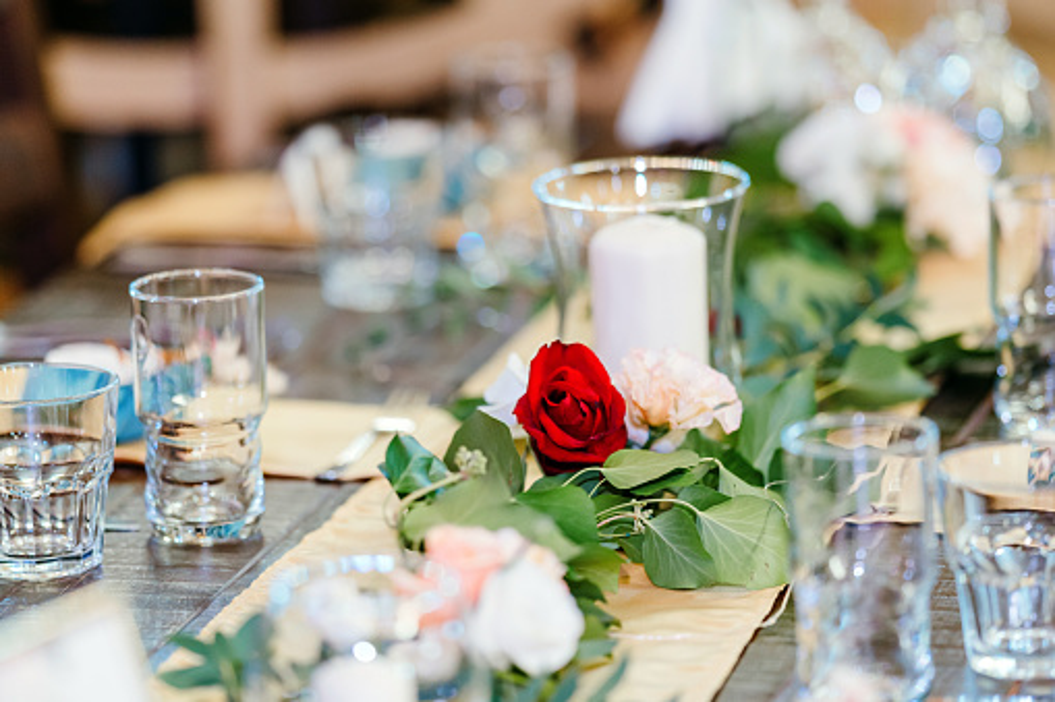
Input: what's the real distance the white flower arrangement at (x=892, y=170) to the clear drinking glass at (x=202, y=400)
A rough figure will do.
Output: It's about 0.7 m.
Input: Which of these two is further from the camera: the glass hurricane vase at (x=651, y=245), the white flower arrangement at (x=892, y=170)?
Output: The more distant is the white flower arrangement.
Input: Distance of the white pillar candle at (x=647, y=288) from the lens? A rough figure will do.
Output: Somewhere near 1.3 m.
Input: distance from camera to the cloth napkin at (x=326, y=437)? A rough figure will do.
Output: 1.5 m.
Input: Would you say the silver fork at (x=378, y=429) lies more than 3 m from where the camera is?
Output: Nope
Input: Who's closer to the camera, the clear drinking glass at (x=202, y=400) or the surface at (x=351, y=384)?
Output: Closer: the clear drinking glass at (x=202, y=400)
